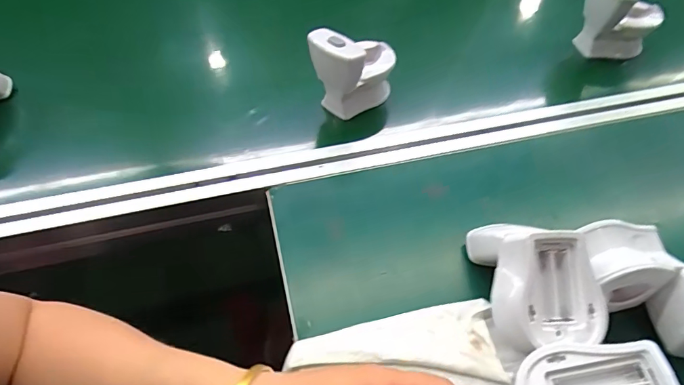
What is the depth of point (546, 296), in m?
0.317
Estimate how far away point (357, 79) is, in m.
0.465
